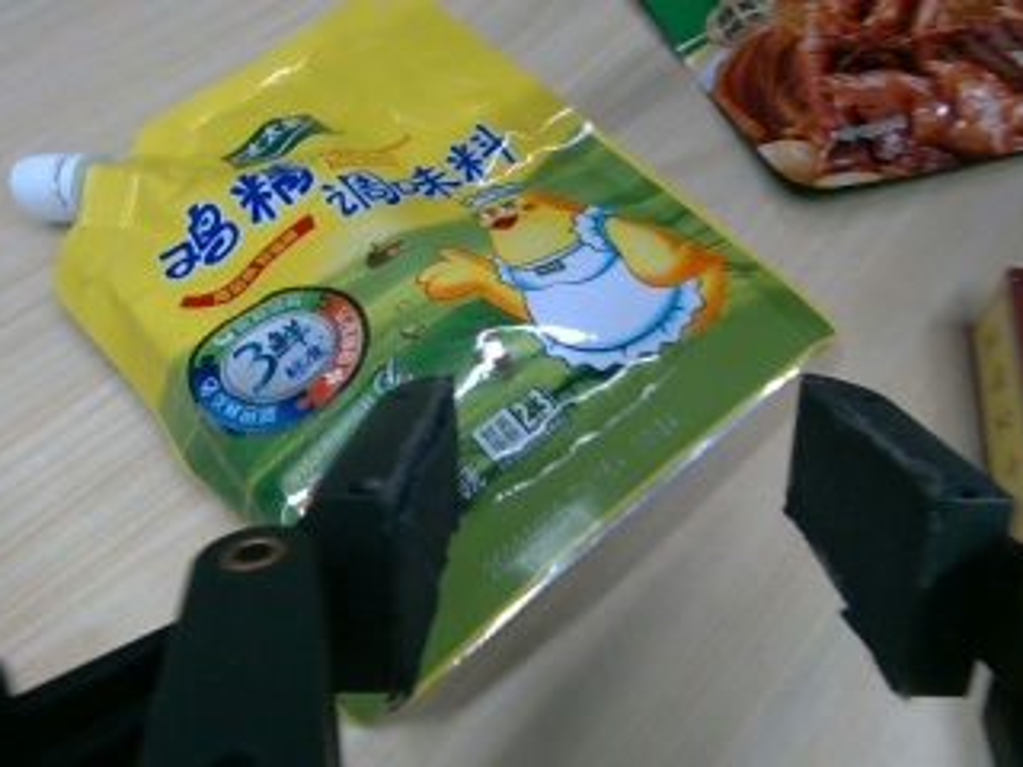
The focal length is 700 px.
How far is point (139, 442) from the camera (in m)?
0.172
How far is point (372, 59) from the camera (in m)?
0.230
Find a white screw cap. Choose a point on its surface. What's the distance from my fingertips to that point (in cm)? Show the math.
Where the fingertips would meet: pixel (625, 429), depth: about 11.4 cm
White screw cap: pixel (46, 177), depth: about 19.9 cm
Forward = object depth - fingertip depth = 19.9 - 11.4 = 8.5 cm
Right of the fingertips: about -16.0 cm
Down from the fingertips: about -6.7 cm
Total distance = sqrt(forward^2 + right^2 + down^2) = sqrt(8.5^2 + (-16.0)^2 + (-6.7)^2) = 19.3 cm
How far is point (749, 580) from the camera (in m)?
0.149
